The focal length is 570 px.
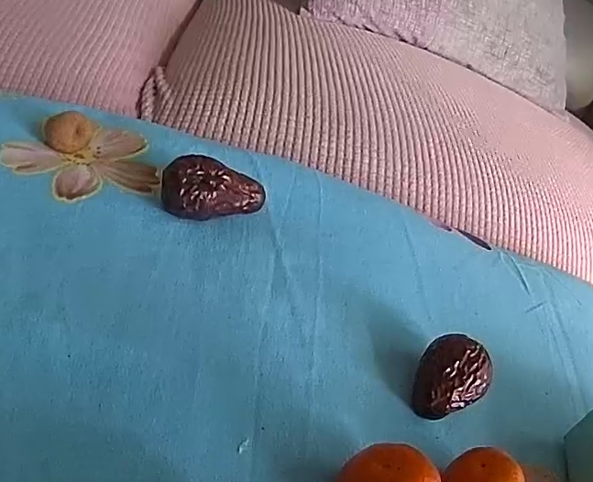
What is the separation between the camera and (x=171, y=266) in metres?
0.251

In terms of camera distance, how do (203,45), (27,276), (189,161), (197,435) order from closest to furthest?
1. (197,435)
2. (27,276)
3. (189,161)
4. (203,45)

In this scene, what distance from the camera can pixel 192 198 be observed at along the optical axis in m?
0.271

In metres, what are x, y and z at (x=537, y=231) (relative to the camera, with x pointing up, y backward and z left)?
(0.016, -0.467, -0.214)

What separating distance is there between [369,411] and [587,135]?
74.2 cm

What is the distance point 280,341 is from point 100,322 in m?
0.078

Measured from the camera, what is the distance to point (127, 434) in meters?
0.180

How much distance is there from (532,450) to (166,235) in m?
0.213

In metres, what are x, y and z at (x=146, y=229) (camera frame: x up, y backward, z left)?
(0.006, -0.264, 0.071)

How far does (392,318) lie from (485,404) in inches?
2.55

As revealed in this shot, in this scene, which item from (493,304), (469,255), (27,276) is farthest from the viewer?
(469,255)

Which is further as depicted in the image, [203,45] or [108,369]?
[203,45]

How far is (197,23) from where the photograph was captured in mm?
637

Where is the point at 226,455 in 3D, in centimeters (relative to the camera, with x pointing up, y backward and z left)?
(-7.7, -19.0, 2.3)

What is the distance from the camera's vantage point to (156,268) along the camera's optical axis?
0.808 ft

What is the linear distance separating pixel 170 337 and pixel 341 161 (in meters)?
0.240

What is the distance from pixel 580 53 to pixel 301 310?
35.93 inches

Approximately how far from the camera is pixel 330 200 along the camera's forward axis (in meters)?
0.340

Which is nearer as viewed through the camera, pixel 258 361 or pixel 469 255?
pixel 258 361

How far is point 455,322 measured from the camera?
0.302 meters

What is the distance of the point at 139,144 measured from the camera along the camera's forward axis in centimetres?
31.8

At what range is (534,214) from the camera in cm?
47.5

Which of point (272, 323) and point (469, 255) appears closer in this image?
point (272, 323)
